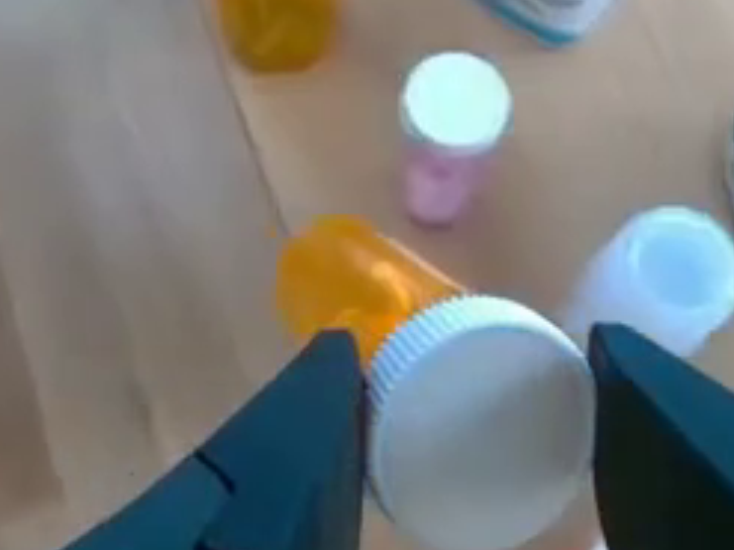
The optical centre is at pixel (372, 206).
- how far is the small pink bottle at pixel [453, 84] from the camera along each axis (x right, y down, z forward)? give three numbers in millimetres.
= (16, -30, 241)
